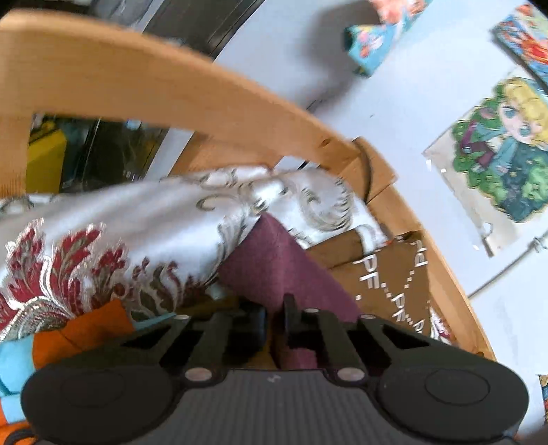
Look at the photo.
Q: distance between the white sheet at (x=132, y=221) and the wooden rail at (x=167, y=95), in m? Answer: Around 0.075 m, point to point.
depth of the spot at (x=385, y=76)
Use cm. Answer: About 46.6 cm from the camera.
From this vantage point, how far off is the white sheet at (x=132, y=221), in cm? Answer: It's roughly 12.7 cm from the lens.
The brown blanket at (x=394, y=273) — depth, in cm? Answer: Around 25.7 cm.
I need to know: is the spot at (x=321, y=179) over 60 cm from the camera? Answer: No
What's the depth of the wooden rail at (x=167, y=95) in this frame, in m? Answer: It's about 0.130 m away.
